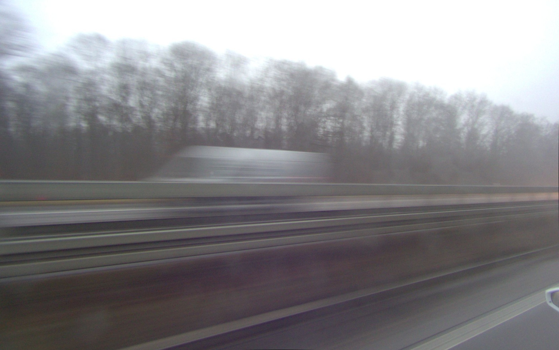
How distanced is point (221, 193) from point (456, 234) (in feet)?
18.2

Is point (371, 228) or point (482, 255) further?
point (482, 255)

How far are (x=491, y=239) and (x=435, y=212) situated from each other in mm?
1633

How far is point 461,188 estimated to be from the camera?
654 centimetres

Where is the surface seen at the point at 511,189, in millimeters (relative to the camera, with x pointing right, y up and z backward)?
(6296, -323, -7835)

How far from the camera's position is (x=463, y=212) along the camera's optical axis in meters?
6.29

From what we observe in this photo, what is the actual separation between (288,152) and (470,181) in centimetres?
694

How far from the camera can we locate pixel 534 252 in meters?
5.85

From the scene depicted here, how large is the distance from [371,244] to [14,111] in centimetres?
4336

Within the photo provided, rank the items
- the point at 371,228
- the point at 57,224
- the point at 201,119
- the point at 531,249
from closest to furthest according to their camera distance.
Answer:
the point at 57,224 → the point at 371,228 → the point at 531,249 → the point at 201,119

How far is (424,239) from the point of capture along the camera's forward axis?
6105 millimetres

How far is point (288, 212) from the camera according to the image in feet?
15.8

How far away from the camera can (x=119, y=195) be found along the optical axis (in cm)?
315

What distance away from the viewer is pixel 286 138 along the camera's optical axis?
4278 cm

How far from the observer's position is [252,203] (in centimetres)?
395

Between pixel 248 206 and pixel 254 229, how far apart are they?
1.50 feet

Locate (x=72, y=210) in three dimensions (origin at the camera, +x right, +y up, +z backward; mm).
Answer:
(-2187, -338, -2994)

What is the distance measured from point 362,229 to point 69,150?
408 centimetres

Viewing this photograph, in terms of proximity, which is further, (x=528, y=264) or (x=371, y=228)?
(x=528, y=264)

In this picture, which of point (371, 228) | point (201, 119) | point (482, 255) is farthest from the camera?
point (201, 119)

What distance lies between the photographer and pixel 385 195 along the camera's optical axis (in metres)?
5.28

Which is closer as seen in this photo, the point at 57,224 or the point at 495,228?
the point at 57,224

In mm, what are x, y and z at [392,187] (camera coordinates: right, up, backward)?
(2104, -192, -5414)
